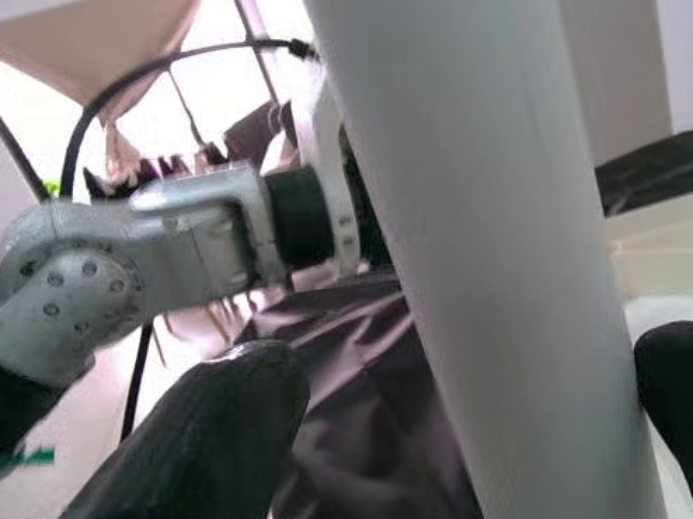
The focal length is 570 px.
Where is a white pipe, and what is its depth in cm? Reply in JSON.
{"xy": [452, 75], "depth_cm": 7.4}
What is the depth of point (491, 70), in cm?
7.3
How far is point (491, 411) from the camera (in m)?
0.088
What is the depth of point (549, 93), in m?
0.076
